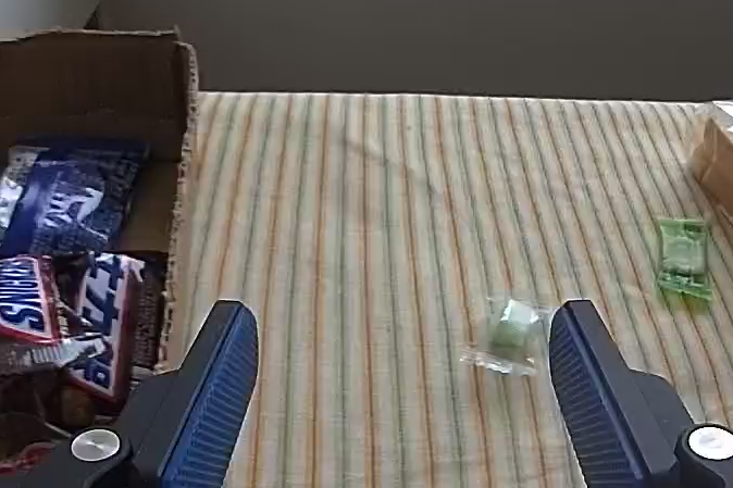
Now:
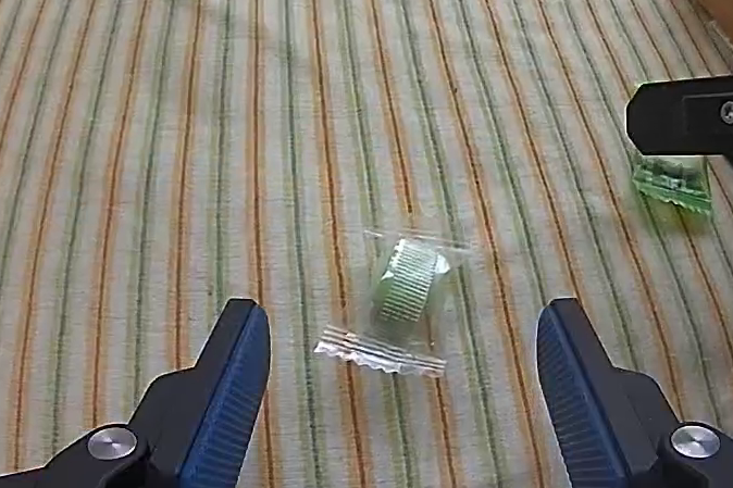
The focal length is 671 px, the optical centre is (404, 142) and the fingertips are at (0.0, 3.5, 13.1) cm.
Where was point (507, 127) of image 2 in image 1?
[571, 240]
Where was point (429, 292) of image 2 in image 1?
[526, 332]
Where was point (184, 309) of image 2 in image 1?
[372, 341]
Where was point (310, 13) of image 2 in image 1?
[440, 161]
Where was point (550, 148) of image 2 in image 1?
[599, 254]
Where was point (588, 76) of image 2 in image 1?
[626, 209]
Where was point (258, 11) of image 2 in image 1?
[405, 157]
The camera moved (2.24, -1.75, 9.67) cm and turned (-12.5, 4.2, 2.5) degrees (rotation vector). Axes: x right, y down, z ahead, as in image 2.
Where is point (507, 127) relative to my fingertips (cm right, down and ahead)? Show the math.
Match in image 1: (571, 240)
Lens distortion: too large to triangulate
Depth ≈ 18.6 cm
Right of the camera = (x − centre x) × depth ÷ focal length = (507 − 404) × 18.6 ÷ 671 = 2.9 cm
Down from the camera = (y − centre y) × depth ÷ focal length = (127 − 142) × 18.6 ÷ 671 = -0.4 cm
Offset = (right, down, depth) − fingertips = (2.9, -0.4, 18.6) − (0.0, 3.5, 13.1) = (2.9, -3.9, 5.5) cm
Between the fingers? no
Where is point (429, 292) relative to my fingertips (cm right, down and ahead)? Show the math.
Match in image 1: (526, 332)
Lens distortion: too large to triangulate
Depth ≈ 14.1 cm
Right of the camera = (x − centre x) × depth ÷ focal length = (429 − 404) × 14.1 ÷ 671 = 0.5 cm
Down from the camera = (y − centre y) × depth ÷ focal length = (292 − 142) × 14.1 ÷ 671 = 3.2 cm
Offset = (right, down, depth) − fingertips = (0.5, 3.2, 14.1) − (0.0, 3.5, 13.1) = (0.5, -0.3, 1.0) cm
Between the fingers? maybe
